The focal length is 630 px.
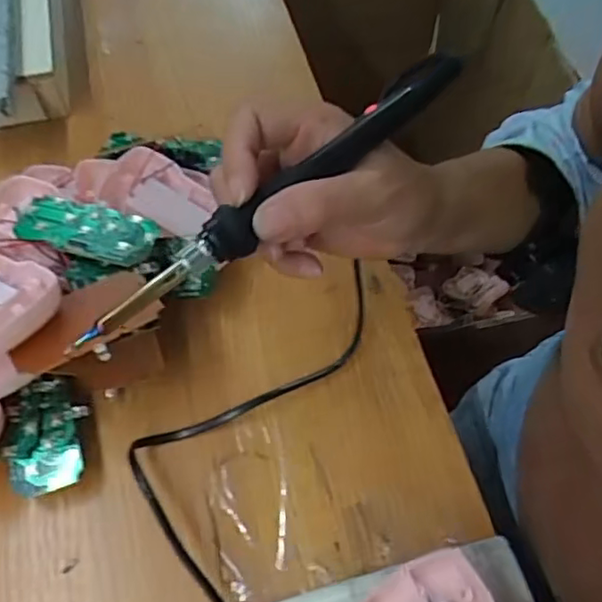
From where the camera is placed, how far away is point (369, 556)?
1.055 feet

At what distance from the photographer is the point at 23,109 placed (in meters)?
0.46

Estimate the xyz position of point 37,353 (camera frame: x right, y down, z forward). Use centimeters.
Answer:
(-12.7, 2.6, 30.1)

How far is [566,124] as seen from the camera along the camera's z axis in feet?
1.28

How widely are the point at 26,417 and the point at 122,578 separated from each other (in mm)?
100

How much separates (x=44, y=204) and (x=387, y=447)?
239mm

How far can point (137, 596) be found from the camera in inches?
12.37

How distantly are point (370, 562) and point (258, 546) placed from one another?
5.8 cm

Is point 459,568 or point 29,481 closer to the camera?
point 459,568

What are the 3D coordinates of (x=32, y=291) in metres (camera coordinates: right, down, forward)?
(-0.133, -0.005, 0.310)

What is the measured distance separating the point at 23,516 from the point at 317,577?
0.520 feet

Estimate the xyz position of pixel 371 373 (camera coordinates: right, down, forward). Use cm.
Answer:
(4.2, 4.3, 37.3)

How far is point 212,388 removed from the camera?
36.7cm

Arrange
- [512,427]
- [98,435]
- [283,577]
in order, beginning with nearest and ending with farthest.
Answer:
[283,577]
[98,435]
[512,427]

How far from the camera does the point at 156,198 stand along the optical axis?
0.39 metres

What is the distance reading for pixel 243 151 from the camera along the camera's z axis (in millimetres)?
260

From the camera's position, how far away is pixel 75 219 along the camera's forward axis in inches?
13.74

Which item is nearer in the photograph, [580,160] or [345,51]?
[580,160]

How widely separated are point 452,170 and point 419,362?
0.12 meters

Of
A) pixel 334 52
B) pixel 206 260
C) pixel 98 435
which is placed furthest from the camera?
pixel 334 52

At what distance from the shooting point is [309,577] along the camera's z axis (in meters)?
0.32

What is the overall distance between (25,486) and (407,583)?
0.20 meters

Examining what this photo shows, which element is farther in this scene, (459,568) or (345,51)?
(345,51)
